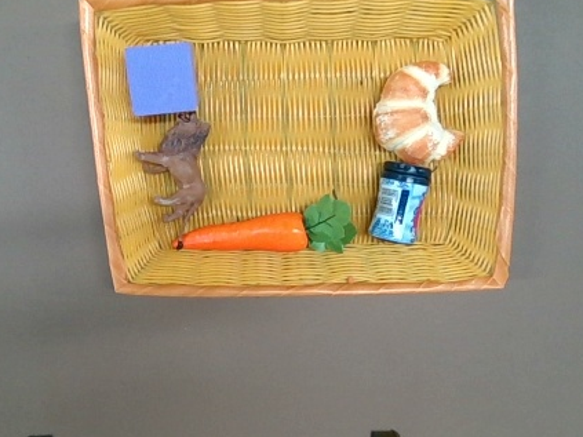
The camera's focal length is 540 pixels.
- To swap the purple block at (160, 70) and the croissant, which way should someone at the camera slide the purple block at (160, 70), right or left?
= right
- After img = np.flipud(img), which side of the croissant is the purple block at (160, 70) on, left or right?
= left
